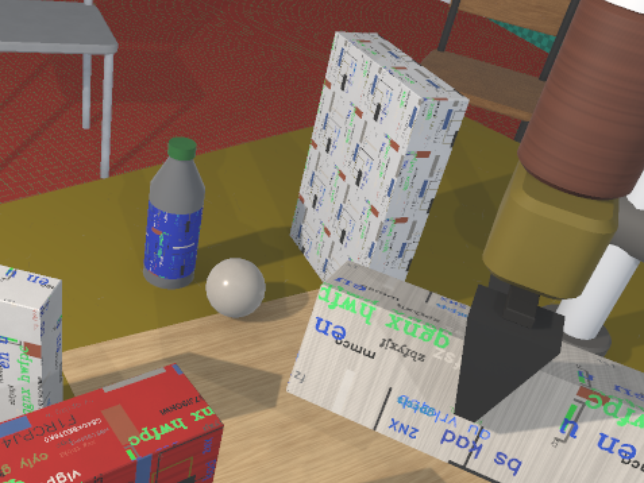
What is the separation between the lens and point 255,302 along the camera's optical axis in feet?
2.500

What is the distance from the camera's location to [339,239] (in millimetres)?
837

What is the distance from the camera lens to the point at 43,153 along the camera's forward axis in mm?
2394

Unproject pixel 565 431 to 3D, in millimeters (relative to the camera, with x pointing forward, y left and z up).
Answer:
(376, -126, -100)

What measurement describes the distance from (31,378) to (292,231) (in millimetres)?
486

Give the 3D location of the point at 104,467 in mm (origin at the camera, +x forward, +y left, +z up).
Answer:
(364, 118, -123)

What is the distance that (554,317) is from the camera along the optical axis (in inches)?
12.94

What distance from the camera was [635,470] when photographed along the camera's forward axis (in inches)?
14.57

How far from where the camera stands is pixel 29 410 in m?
0.534

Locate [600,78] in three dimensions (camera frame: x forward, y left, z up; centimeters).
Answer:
(29.8, -11.1, 6.5)

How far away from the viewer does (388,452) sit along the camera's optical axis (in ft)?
2.199

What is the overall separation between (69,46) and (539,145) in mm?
1985

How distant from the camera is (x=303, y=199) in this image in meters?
0.914

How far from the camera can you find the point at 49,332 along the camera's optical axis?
1.666 ft
